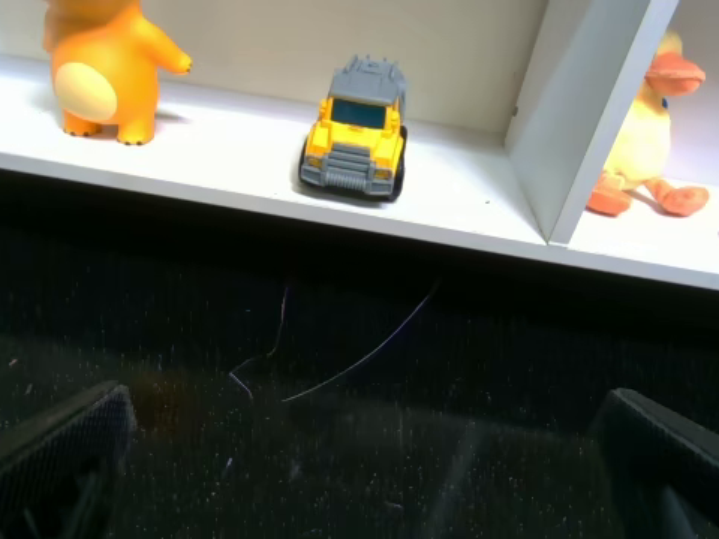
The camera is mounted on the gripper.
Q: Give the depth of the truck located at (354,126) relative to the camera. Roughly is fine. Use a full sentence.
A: Looking through the camera, the truck located at (354,126) is about 29 centimeters away.
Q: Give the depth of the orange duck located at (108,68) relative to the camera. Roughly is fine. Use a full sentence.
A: Looking through the camera, the orange duck located at (108,68) is about 29 centimeters away.
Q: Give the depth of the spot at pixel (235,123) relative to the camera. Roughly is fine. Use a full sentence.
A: Looking through the camera, the spot at pixel (235,123) is about 38 centimeters away.
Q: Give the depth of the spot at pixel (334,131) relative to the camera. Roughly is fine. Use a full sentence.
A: Looking through the camera, the spot at pixel (334,131) is about 28 centimeters away.
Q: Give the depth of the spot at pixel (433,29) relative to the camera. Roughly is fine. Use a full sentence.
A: Looking through the camera, the spot at pixel (433,29) is about 41 centimeters away.
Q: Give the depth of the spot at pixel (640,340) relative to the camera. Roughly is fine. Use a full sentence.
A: Looking through the camera, the spot at pixel (640,340) is about 39 centimeters away.
